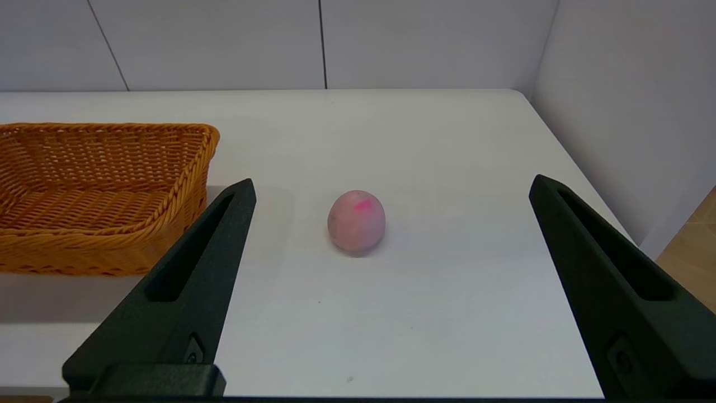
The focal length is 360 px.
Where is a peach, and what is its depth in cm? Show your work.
Position in the image: (356, 221)
Opposite edges: (338, 248), (375, 196)
Apparent size = √((375 - 338)² + (248 - 196)²) = 64 px
Actual size ≈ 6.1 cm
Distance = focal length × actual size / apparent size = 360 × 6.1 / 64 = 34.3 cm
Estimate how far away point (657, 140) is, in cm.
37.1
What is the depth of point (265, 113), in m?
0.614
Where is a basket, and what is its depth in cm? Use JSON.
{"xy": [100, 196], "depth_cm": 42.8}
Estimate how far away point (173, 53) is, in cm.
65.5
